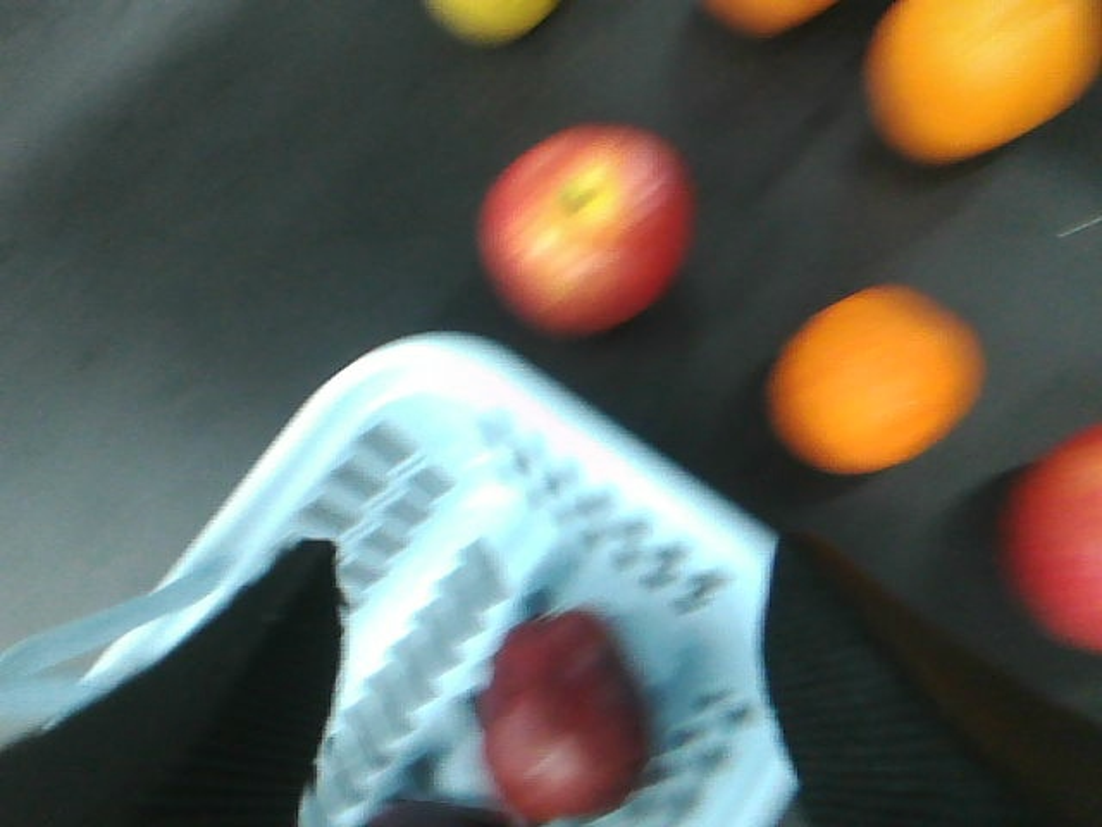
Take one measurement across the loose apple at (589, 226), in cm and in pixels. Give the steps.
True size ≈ 9.4 cm
Edge pixels: (541, 142), (639, 312)
Apparent size = √((639 − 541)² + (312 − 142)²) = 196 px
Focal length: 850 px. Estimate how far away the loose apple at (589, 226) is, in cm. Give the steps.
Depth = focal length × true size / apparent size = 850 × 9.4 / 196 = 40.8 cm
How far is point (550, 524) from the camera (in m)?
0.404
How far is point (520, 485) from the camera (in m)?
0.381
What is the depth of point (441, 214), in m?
0.508
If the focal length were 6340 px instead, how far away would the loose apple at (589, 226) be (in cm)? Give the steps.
Depth = focal length × true size / apparent size = 6340 × 9.4 / 196 = 304.1 cm
